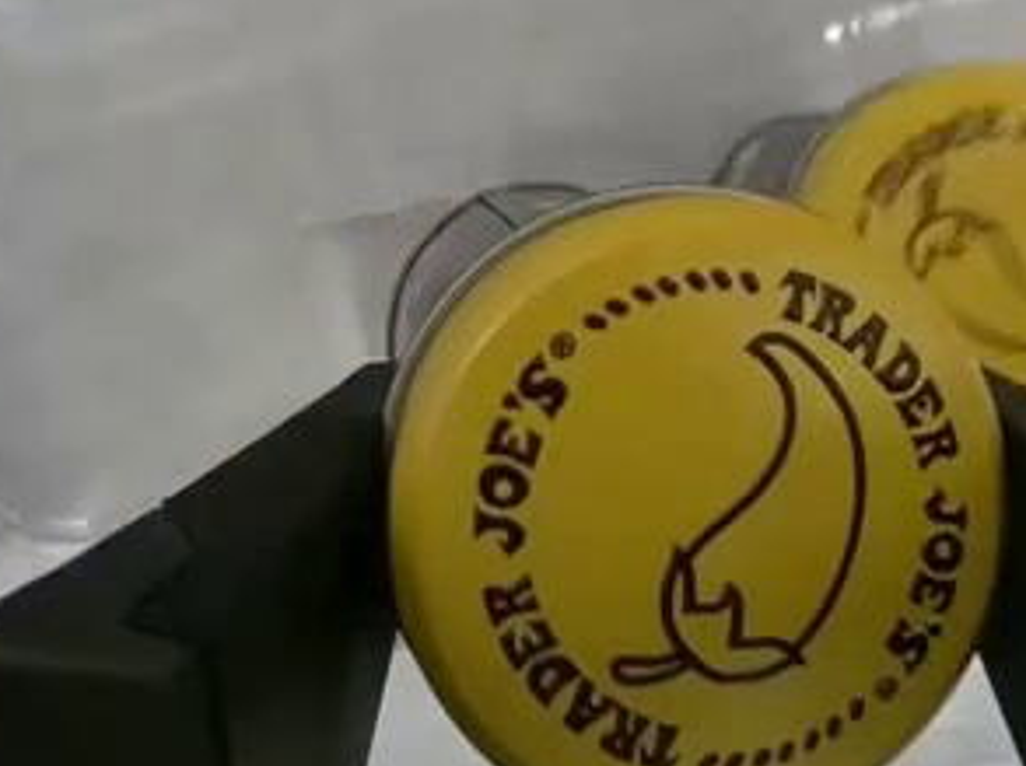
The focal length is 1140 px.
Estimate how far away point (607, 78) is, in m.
0.26
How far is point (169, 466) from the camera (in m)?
0.26
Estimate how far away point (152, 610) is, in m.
0.06
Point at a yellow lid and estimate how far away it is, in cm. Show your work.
Position in the image: (698, 428)
Opposite edges: (390, 510), (999, 510)
Apparent size = 999 - 390 = 609 px
Physical size ≈ 4.6 cm
Depth = focal length * physical size / apparent size = 1140 * 4.6 / 609 = 8.6 cm
